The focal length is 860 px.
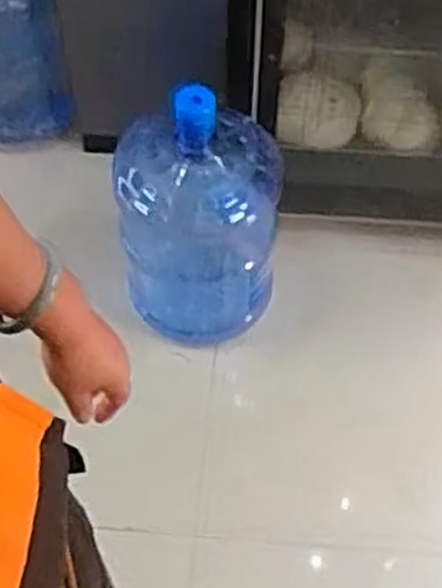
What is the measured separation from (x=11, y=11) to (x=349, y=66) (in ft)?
2.133

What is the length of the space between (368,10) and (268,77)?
22.3 cm

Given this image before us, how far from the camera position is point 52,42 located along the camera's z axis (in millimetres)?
1760

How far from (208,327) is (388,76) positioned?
1.870ft

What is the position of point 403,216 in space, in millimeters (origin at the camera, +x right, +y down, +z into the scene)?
(373, -159, 1768)

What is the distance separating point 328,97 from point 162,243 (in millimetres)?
467

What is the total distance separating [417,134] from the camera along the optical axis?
166.8cm

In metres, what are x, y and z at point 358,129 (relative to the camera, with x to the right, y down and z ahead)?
(0.267, -0.319, 1.688)

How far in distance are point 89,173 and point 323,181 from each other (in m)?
0.522

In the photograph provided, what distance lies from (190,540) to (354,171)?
2.576 feet

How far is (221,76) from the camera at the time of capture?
169.6 centimetres

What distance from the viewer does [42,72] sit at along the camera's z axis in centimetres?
180.4

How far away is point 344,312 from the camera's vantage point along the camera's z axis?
1840 millimetres

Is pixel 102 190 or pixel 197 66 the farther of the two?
pixel 102 190

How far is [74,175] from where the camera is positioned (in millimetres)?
1928

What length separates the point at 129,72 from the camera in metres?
1.768

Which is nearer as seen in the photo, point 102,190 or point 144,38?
point 144,38

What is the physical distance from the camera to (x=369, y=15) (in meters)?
1.549

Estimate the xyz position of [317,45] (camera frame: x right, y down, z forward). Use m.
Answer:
(0.176, -0.452, 1.591)

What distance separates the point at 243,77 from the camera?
1.680 m
